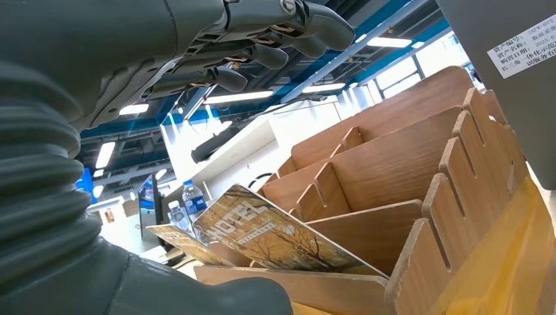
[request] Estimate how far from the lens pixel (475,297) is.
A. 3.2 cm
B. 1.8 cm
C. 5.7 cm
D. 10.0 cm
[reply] D. 10.0 cm
